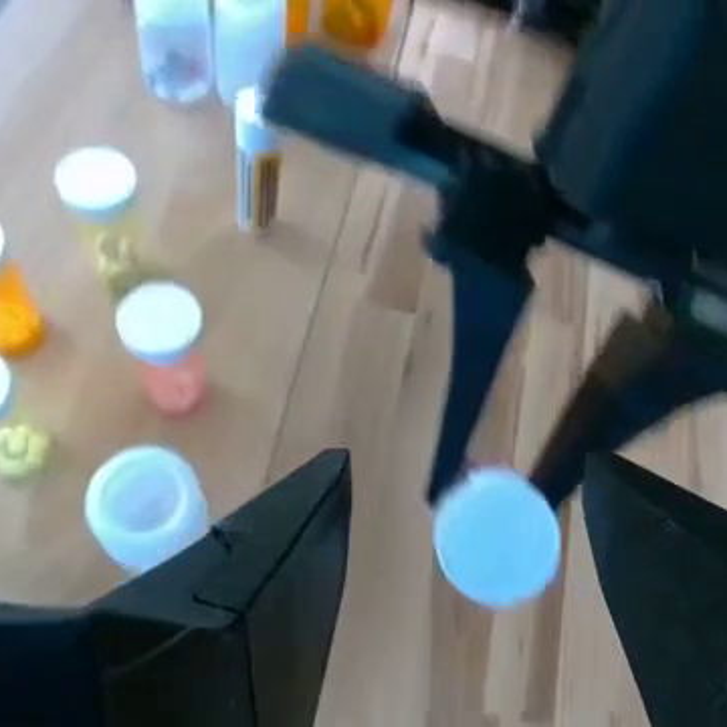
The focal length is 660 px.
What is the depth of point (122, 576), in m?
0.232
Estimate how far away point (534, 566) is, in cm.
15.9
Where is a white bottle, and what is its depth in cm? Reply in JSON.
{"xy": [176, 57], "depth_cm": 31.4}
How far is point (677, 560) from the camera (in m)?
0.077
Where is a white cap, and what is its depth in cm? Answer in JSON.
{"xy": [144, 497], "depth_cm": 18.9}
